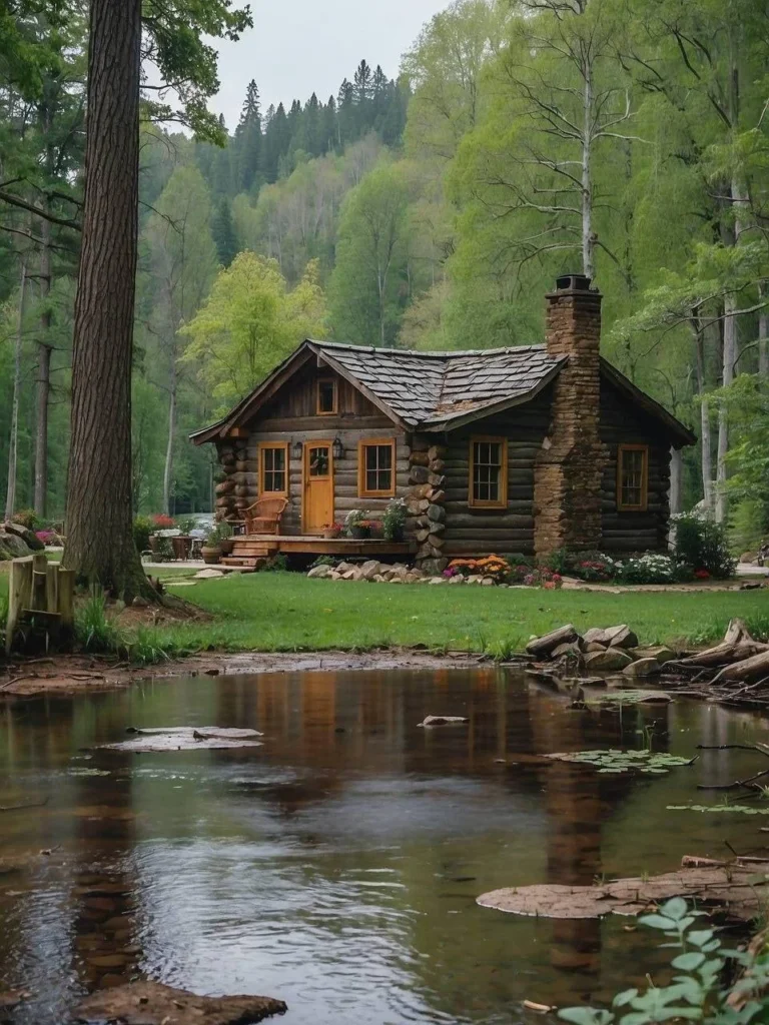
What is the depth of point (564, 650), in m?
15.188
